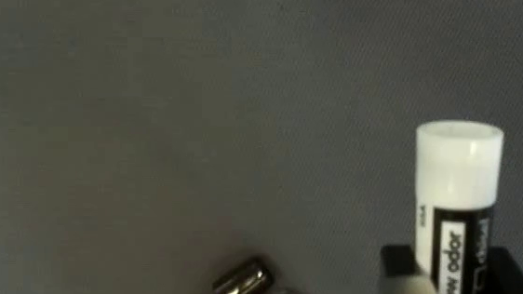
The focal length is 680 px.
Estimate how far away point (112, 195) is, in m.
0.303
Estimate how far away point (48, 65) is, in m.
0.286
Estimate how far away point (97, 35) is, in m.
0.282
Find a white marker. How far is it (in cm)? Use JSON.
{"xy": [459, 145], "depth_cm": 14.0}
